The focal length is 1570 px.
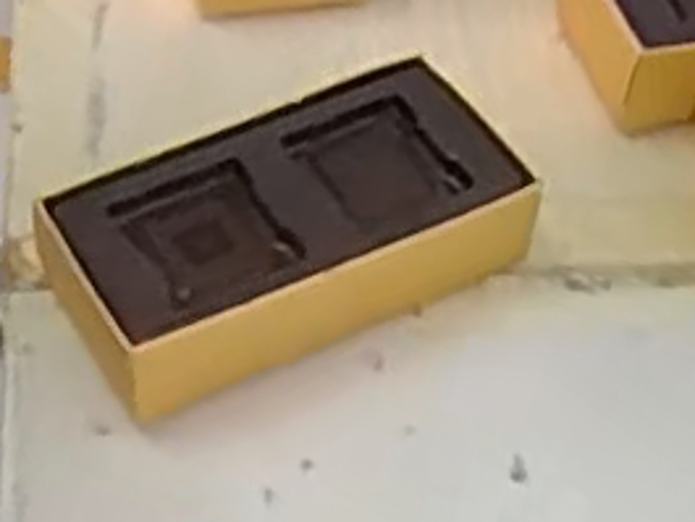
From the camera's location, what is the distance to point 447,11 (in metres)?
0.47

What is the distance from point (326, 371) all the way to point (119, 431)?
0.05 metres

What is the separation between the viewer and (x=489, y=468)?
37.3cm

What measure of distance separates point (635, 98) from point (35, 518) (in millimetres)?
202

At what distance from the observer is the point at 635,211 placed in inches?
16.81

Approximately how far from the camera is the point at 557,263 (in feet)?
1.37

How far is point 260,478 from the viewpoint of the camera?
36.8 cm

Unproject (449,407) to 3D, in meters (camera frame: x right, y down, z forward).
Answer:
(0.024, 0.035, 0.382)

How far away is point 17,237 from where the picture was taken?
0.41 metres

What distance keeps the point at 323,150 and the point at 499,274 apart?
0.06 m

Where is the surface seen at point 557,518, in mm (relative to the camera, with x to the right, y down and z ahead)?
(48, 60, 369)

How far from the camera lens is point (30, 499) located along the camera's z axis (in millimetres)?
362

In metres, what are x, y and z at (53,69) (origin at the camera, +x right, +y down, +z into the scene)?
(-0.086, -0.056, 0.455)

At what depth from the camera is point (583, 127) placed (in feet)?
1.46

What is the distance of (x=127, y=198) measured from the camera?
378mm
